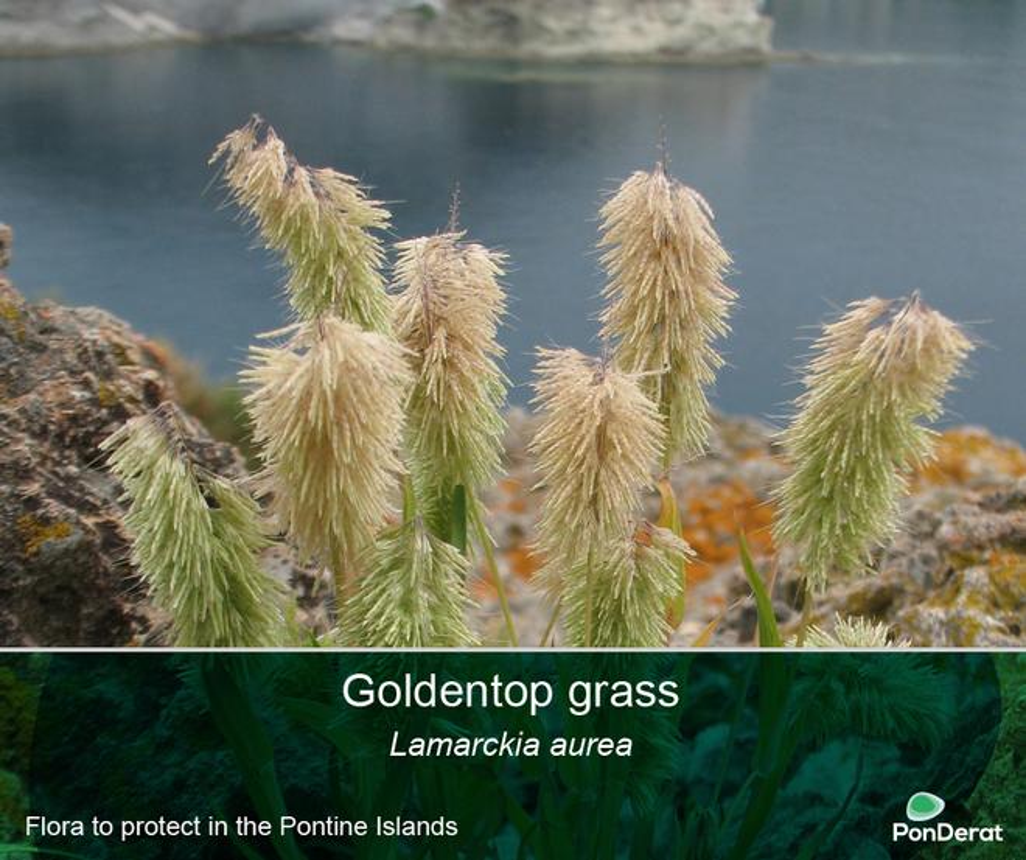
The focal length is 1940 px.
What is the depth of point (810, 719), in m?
0.40
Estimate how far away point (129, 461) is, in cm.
35.9
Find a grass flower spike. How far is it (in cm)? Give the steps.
Position in the image: (666, 299)
Endpoints: (650, 174), (687, 454)
Span in the image = √((687 − 650)² + (454 − 174)²) = 282 px
True span ≈ 5.9 cm
Depth = focal length × true span / span in the image = 1940 × 5.9 / 282 = 40.6 cm
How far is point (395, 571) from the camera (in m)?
0.36
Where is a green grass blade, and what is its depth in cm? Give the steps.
Position in the image: (760, 599)
Endpoints: (740, 532), (774, 647)
Span in the image = √((774 − 740)² + (647 − 532)²) = 120 px
True span ≈ 2.4 cm
Depth = focal length × true span / span in the image = 1940 × 2.4 / 120 = 38.8 cm
